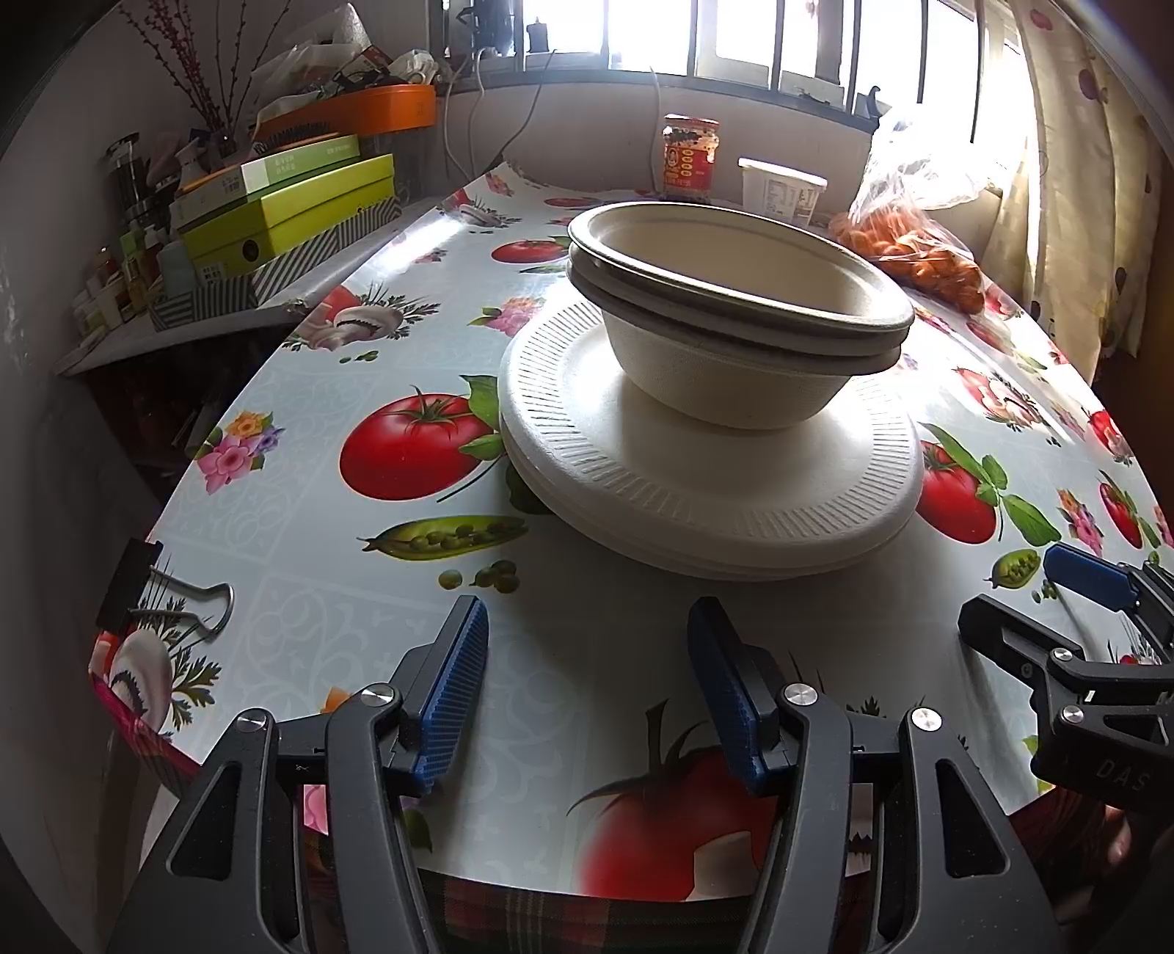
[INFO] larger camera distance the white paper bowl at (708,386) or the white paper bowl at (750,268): the white paper bowl at (750,268)
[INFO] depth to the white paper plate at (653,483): 13.4 cm
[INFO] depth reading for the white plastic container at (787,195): 42.1 cm
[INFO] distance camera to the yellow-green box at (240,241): 30.6 cm
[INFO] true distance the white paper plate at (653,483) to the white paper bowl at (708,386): 3.6 cm
